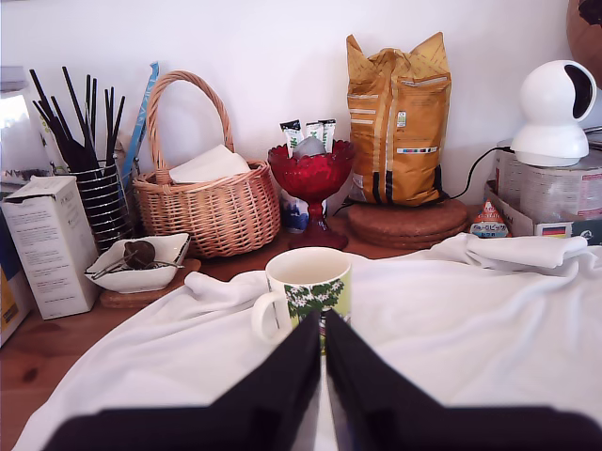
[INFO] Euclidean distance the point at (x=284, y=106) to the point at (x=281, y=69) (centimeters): 6.3
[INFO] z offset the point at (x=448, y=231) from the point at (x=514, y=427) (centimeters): 59.0
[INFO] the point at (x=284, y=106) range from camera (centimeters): 76.4
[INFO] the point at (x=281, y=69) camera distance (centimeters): 74.2
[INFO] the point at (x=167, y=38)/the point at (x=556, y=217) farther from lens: point at (x=167, y=38)
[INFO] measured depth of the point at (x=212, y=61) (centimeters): 73.8
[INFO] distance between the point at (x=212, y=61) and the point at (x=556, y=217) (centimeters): 58.6
